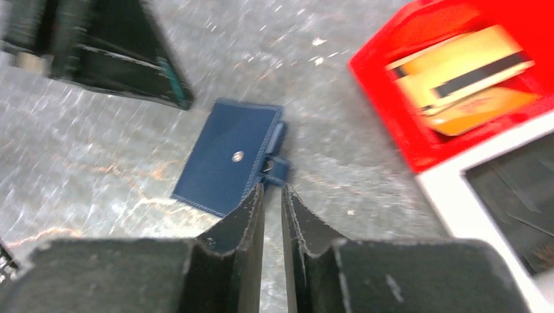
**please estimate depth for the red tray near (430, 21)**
Roughly 9.5 inches from the viewpoint.

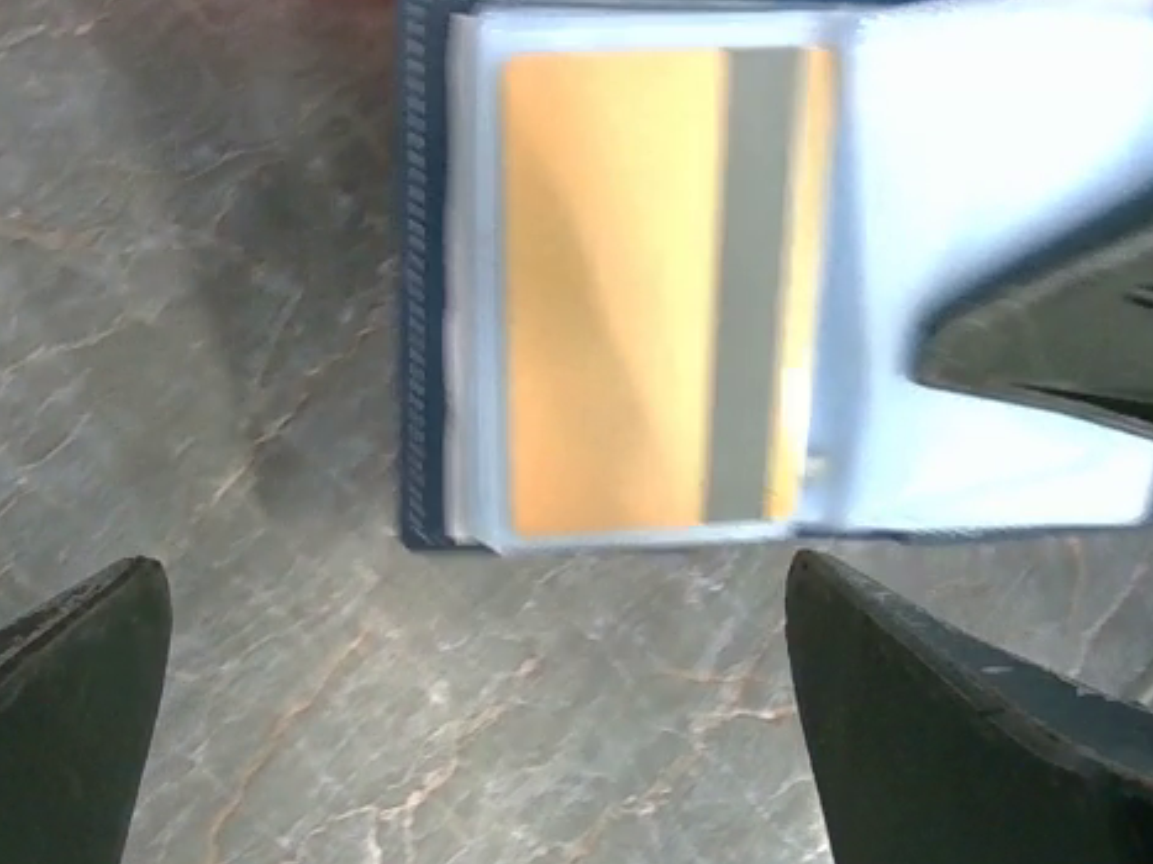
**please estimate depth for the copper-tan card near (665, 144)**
Roughly 6.7 inches from the viewpoint.

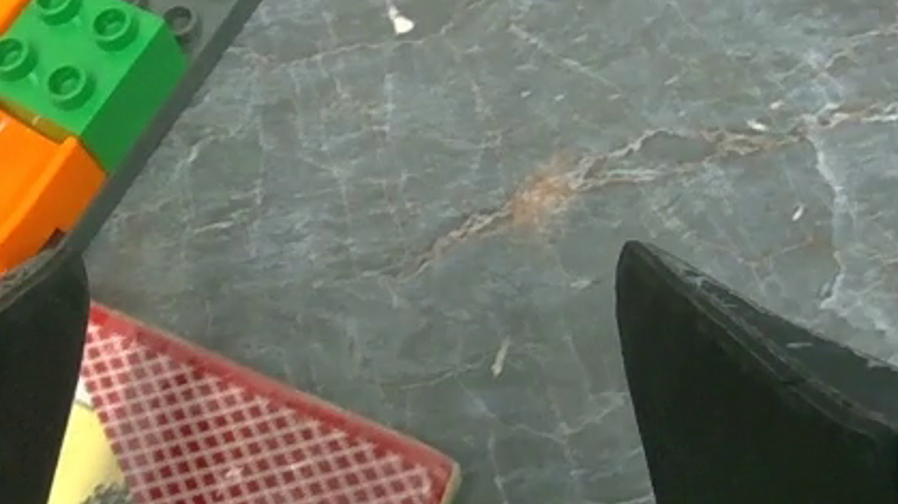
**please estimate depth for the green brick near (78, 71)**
Roughly 7.6 inches from the viewpoint.

